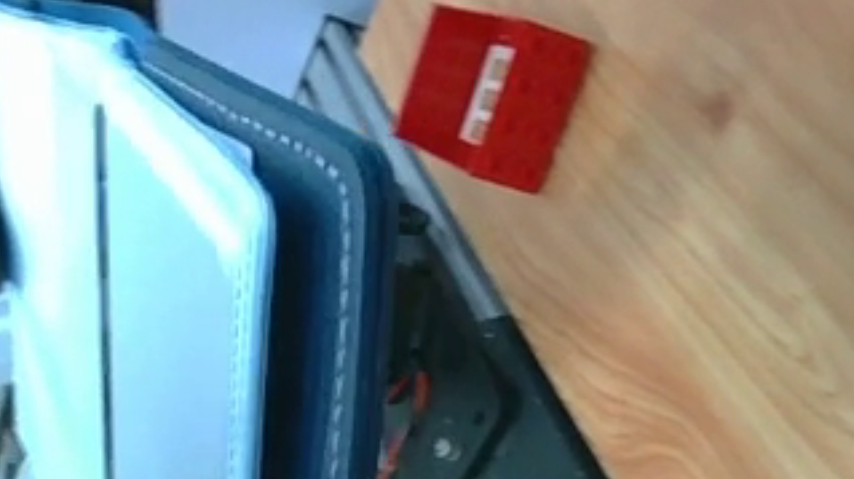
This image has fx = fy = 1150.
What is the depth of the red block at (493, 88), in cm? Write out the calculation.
Physical size ≈ 6.1 cm
Endpoints: (465, 170), (517, 20)
Size in pixels = √((517 - 465)² + (170 - 20)²) = 159 px
Depth = focal length × physical size / size in pixels = 1150 × 6.1 / 159 = 44.1 cm
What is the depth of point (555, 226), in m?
0.46
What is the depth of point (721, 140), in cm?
37.5
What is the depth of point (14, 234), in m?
0.20
